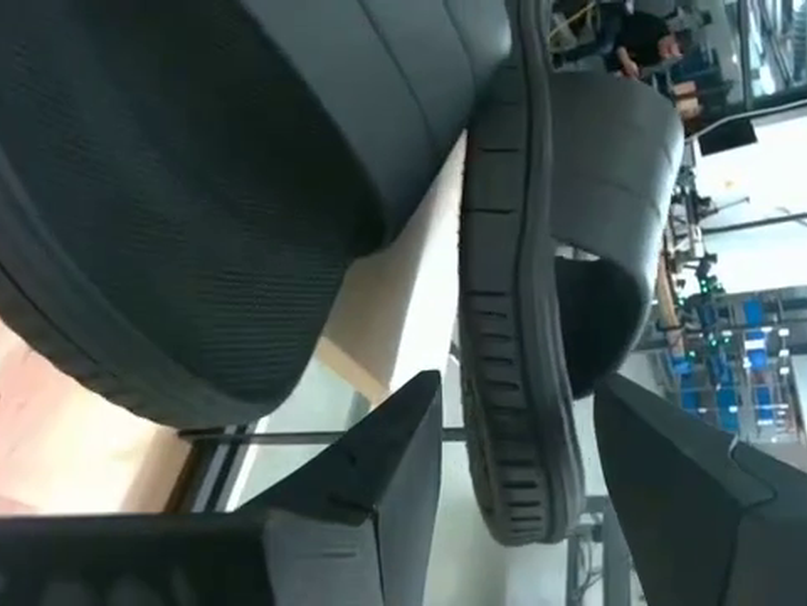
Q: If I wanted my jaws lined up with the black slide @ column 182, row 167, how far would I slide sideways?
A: Roughly 7.0 cm to the left for the black slide @ column 182, row 167.
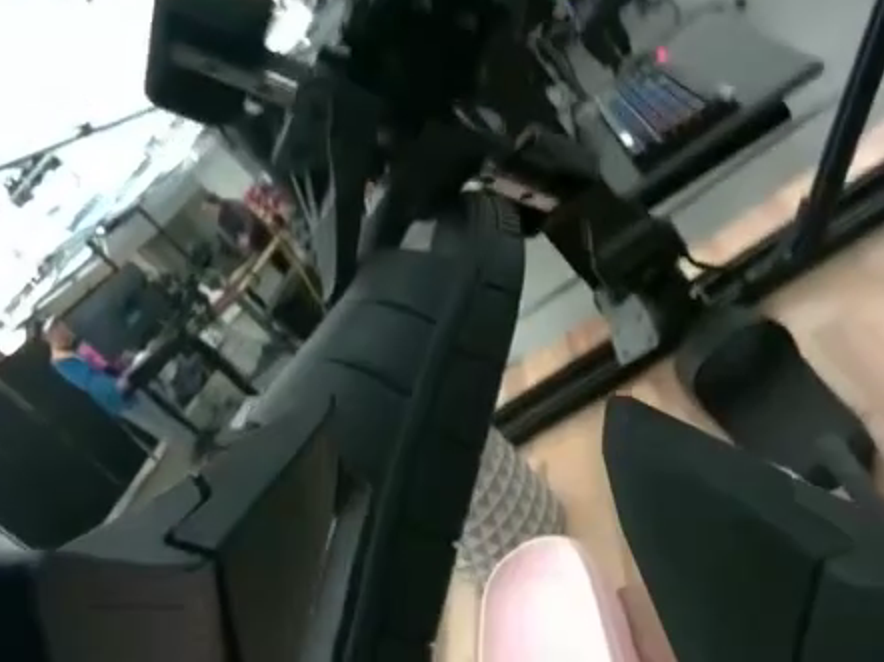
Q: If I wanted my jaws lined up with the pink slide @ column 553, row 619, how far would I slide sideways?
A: Roughly 6.1 cm to the right for the pink slide @ column 553, row 619.
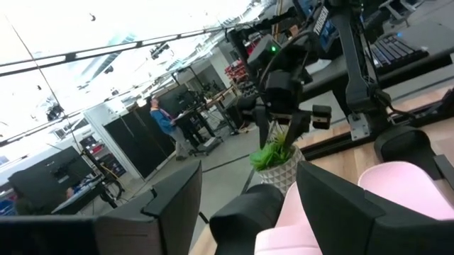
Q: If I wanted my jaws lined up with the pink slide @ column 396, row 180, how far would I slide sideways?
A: Roughly 18.6 cm to the right for the pink slide @ column 396, row 180.
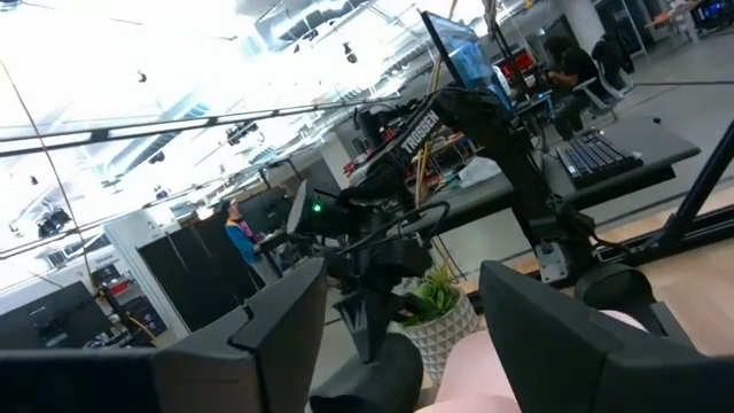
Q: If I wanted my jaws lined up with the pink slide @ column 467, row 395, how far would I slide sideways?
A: Roughly 7.7 cm to the right for the pink slide @ column 467, row 395.
